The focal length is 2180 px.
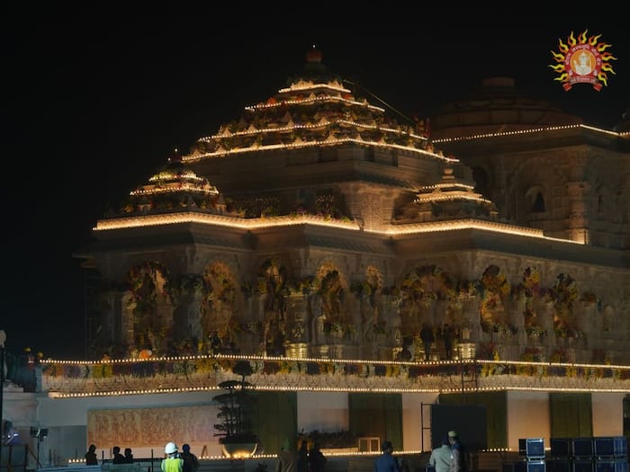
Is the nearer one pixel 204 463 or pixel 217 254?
pixel 204 463

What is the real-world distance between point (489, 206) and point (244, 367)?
15487 mm

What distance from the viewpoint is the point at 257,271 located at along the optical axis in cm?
7450

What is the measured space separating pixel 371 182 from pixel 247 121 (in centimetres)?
583

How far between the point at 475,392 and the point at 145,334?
443 inches

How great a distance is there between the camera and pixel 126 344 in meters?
73.1

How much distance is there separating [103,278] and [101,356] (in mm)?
2793

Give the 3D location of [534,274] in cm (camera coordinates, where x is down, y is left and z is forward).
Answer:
(141, -801, 7969)

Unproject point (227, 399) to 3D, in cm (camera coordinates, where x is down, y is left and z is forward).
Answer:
(484, 259, 6444)

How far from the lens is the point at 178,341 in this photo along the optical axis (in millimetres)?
71250

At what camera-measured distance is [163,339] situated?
72.8 metres

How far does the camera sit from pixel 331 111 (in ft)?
254

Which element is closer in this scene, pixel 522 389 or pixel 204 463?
pixel 204 463

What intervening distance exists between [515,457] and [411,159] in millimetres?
15685

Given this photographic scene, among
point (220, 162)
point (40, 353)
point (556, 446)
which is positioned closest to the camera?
point (556, 446)

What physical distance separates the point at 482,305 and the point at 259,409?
49.0ft

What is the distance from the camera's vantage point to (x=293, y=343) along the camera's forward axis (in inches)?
2876

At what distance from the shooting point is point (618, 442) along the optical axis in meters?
51.8

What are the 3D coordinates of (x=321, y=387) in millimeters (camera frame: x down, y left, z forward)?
(4799, -213, 68812)

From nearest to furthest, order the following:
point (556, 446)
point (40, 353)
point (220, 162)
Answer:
1. point (556, 446)
2. point (40, 353)
3. point (220, 162)

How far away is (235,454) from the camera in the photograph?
63625mm

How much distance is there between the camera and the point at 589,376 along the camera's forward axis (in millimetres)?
77938

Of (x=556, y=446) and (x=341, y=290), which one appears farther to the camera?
(x=341, y=290)
